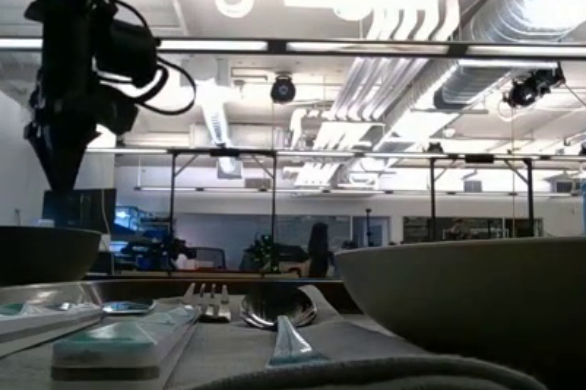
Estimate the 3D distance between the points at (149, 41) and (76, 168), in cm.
19.2
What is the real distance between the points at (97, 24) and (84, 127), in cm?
14.5
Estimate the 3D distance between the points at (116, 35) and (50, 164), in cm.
17.4
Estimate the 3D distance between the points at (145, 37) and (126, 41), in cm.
3.2
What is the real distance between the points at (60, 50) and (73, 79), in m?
0.035
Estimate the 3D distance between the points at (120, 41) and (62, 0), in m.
0.079
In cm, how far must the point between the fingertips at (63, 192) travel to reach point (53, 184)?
2.2
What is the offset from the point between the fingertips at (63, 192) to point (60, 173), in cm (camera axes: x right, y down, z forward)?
0.8, -1.9, -2.8
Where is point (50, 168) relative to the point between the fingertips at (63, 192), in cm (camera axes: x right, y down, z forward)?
-2.1, -2.9, 1.2
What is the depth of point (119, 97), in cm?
57.6
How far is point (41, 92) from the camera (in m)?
0.543
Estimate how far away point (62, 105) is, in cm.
47.1
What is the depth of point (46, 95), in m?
0.527
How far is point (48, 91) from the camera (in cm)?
53.6
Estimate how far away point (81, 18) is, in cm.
55.0
